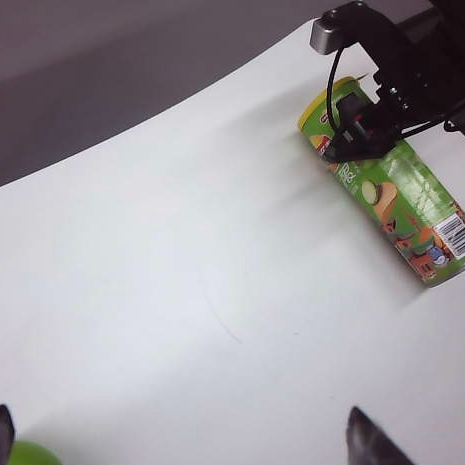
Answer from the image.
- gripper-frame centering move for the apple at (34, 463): left: 10.6 centimeters / down: 17.5 centimeters
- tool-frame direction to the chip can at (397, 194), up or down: down
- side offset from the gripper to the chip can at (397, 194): right: 16.6 centimeters
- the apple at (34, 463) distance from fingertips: 23.4 centimeters
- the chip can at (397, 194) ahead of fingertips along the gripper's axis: 31.8 centimeters
